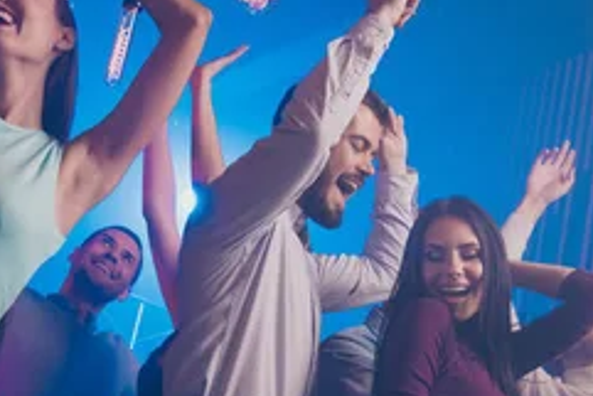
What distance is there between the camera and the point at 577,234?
4385mm

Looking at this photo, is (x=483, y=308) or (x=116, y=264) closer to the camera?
(x=483, y=308)

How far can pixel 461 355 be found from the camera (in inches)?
79.7

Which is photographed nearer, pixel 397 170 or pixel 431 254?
pixel 431 254

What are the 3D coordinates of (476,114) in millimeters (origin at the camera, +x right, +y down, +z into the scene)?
(950, -435, 5593)

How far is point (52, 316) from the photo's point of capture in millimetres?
3109

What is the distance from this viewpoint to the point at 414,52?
5.65 meters

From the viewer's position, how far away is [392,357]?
6.34 ft

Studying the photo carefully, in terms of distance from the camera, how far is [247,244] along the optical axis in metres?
1.90

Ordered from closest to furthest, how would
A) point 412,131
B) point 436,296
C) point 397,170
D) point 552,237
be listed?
1. point 436,296
2. point 397,170
3. point 552,237
4. point 412,131

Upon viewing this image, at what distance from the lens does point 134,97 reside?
5.59 feet

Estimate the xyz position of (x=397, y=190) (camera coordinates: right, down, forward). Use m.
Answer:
(0.25, -0.02, 2.63)

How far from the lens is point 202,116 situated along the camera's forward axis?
249 cm

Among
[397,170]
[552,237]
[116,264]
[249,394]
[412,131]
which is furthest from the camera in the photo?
[412,131]

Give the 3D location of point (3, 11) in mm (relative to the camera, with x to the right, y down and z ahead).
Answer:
(-484, -306, 1782)

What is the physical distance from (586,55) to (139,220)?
120 inches

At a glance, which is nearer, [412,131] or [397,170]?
[397,170]

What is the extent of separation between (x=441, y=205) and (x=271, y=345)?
63 centimetres

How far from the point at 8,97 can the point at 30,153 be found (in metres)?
0.17

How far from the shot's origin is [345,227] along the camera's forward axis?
20.1ft

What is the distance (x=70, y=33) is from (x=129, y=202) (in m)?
4.77

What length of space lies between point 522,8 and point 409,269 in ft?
10.4

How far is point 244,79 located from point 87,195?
493 cm
